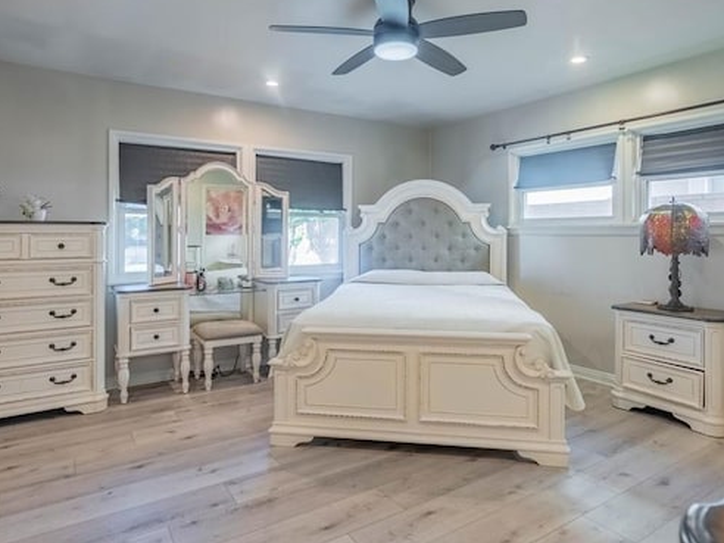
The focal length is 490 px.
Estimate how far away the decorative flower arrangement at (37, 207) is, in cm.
347.1
